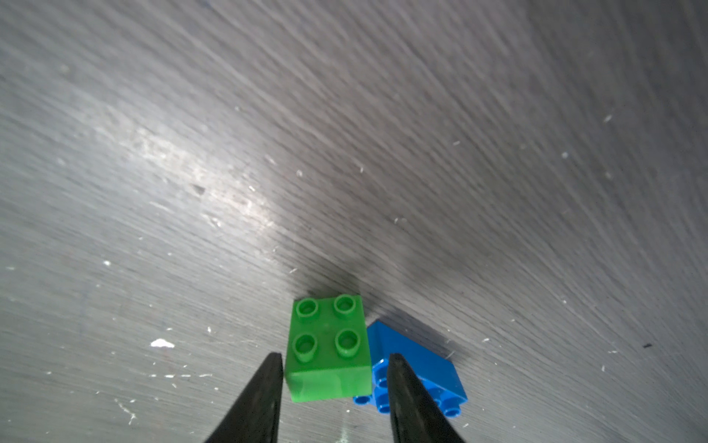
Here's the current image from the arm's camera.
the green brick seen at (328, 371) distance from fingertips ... 1 centimeter
